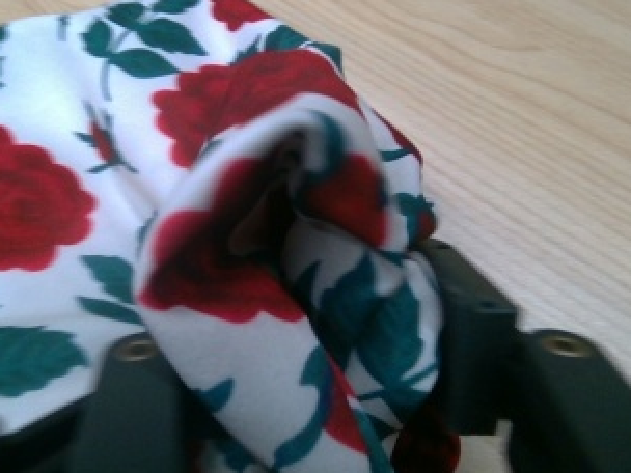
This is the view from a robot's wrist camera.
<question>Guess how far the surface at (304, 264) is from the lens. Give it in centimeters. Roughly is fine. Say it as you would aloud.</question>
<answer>seven centimetres</answer>
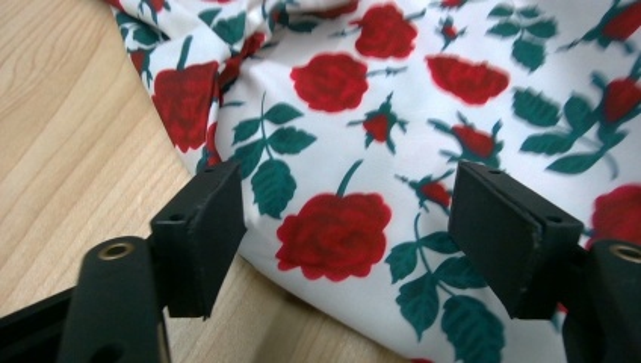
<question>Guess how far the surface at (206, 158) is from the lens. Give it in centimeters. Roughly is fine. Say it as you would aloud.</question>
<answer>ten centimetres</answer>
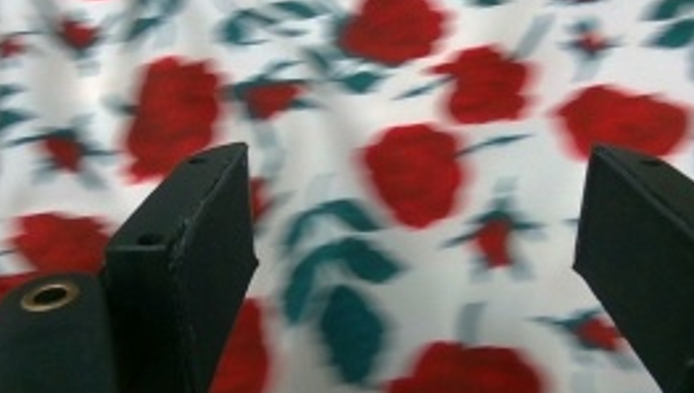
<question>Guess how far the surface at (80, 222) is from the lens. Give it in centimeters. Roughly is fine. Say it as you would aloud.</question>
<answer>fifteen centimetres</answer>
